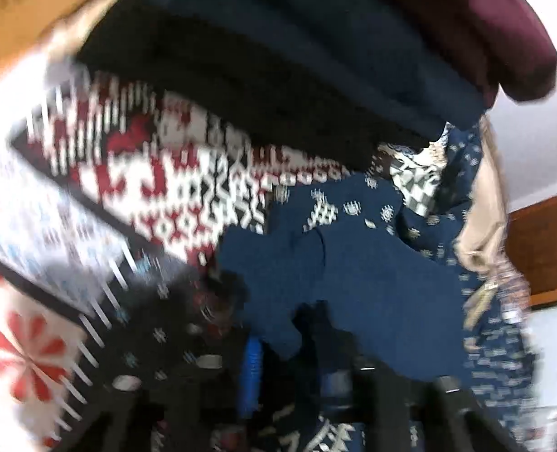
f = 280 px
- camera range to the surface at (356, 98) (centimetres): 13.8
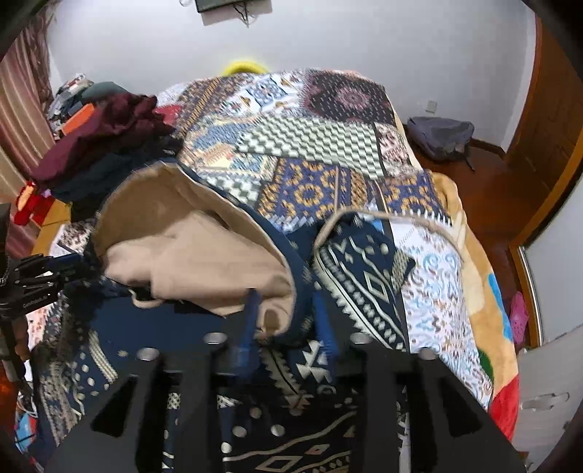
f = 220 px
- camera range to the surface at (182, 408) (centimetres): 4.3
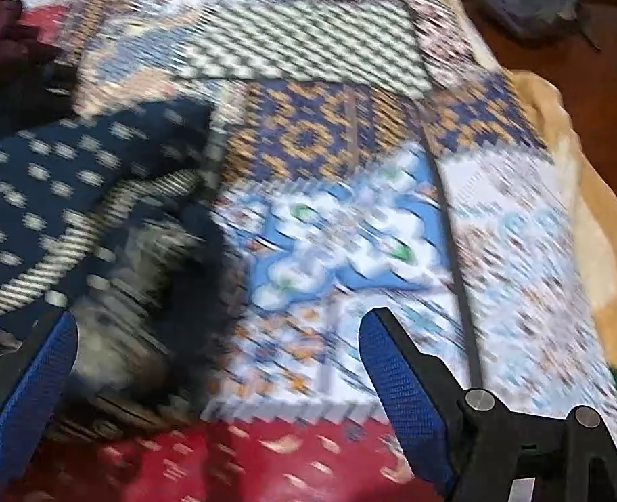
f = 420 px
- camera range to the surface at (384, 327) (centimetres): 10.4
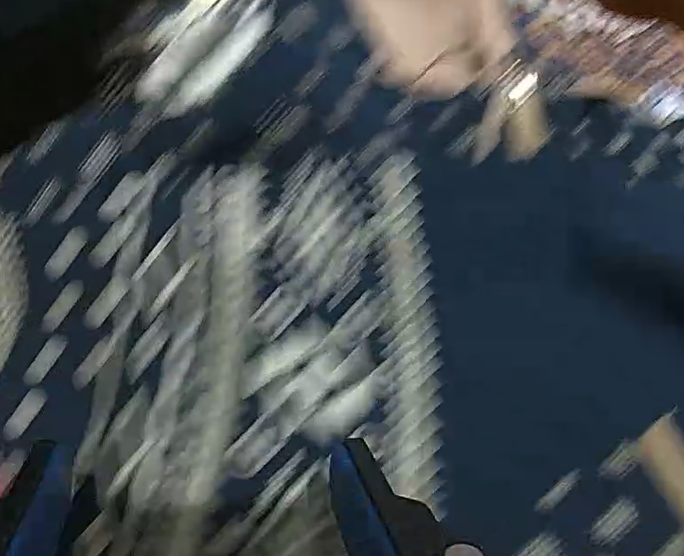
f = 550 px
- camera range to the surface at (630, 206) (centimetres): 26.9
